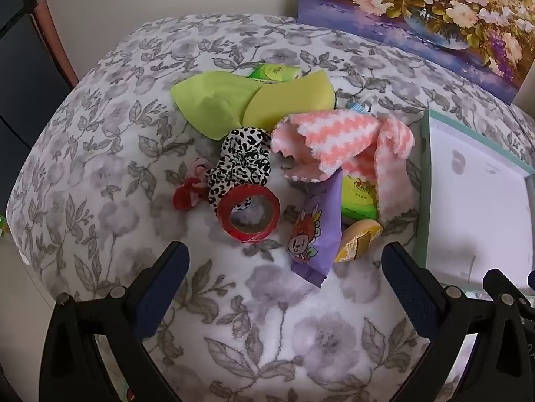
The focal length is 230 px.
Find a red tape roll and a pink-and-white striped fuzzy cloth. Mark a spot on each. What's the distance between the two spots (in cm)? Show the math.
Red tape roll: at (238, 193), depth ≈ 19.7 cm
Pink-and-white striped fuzzy cloth: at (372, 148), depth ≈ 20.1 cm
Gap across the image ≈ 12.9 cm
Depth gap = 20.1 - 19.7 = 0.4 cm
Total distance = sqrt(gap across the image^2 + depth gap^2) = sqrt(12.9^2 + 0.4^2) = 12.9 cm
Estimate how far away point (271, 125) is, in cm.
23.2
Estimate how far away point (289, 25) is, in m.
0.42
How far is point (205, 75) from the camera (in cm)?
29.6
